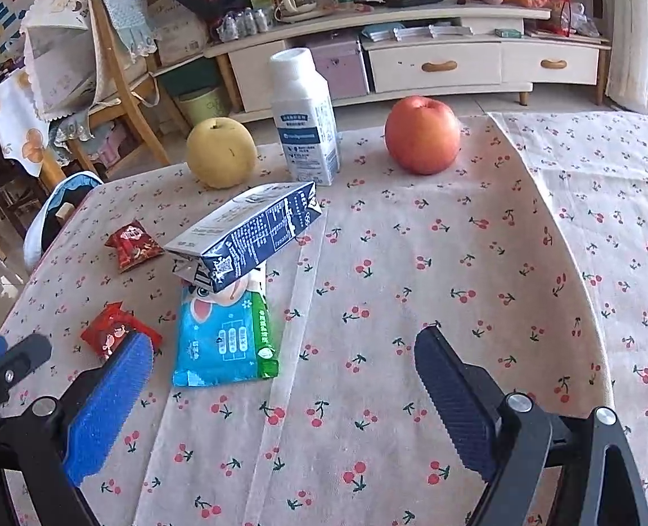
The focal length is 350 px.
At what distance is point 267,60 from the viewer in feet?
3.894

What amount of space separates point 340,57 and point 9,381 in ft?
4.411

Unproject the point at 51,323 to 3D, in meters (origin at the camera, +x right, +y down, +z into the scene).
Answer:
(-0.293, 0.073, 0.288)

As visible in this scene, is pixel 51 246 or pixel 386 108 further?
pixel 386 108

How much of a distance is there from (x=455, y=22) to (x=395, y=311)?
1369 mm

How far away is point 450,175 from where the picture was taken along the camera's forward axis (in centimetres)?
32.0

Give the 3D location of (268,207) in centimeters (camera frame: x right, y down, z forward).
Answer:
(-4.2, -4.1, 25.5)

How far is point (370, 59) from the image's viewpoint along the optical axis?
45.42 inches

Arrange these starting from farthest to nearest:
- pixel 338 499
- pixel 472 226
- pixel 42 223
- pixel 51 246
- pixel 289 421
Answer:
pixel 42 223 > pixel 51 246 > pixel 472 226 > pixel 289 421 > pixel 338 499

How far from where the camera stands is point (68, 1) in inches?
29.02

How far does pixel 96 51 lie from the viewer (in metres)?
0.914

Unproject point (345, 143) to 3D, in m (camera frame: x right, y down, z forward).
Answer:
(0.027, -0.140, 0.391)

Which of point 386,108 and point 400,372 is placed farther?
point 386,108

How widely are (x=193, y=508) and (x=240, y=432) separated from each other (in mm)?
61

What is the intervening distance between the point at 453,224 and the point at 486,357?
0.398 feet

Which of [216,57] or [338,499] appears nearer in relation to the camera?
[338,499]

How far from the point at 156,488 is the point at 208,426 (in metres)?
0.060

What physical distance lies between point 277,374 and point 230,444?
56 millimetres

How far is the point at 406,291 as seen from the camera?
0.802 feet

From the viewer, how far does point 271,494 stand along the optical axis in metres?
0.166

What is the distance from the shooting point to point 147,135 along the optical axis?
4.108 feet

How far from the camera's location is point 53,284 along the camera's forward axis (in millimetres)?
332

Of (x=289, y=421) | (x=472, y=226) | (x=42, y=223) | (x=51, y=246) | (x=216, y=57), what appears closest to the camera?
(x=289, y=421)
